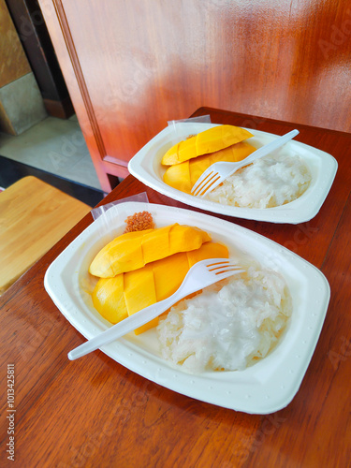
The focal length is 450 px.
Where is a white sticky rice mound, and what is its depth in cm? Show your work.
Pixel: (227, 323)
Edges: (162, 355), (289, 294)
Size in the image = sqrt((289 - 162)^2 + (355 - 294)^2) = 141 px
Real size: about 10.3 cm
Depth = focal length * real size / size in the image = 450 * 10.3 / 141 = 32.9 cm
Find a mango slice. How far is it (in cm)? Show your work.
Pixel: (148, 284)
Edges: (97, 311), (224, 245)
Size in the image = sqrt((224 - 97)^2 + (311 - 245)^2) = 143 px
Real size: about 11.2 cm
Depth = focal length * real size / size in the image = 450 * 11.2 / 143 = 35.2 cm
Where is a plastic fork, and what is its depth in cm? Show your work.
Pixel: (153, 311)
Edges: (68, 358), (231, 262)
Size in the image = sqrt((231 - 68)^2 + (358 - 262)^2) = 189 px
Real size: about 14.4 cm
Depth = focal length * real size / size in the image = 450 * 14.4 / 189 = 34.3 cm
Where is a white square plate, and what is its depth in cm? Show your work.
Pixel: (145, 351)
Edges: (50, 267), (314, 348)
Size in the image = sqrt((314 - 50)^2 + (348 - 267)^2) = 276 px
Real size: about 20.1 cm
Depth = focal length * real size / size in the image = 450 * 20.1 / 276 = 32.8 cm
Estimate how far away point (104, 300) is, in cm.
35.6
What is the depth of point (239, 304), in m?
0.337
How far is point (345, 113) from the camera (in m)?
0.606
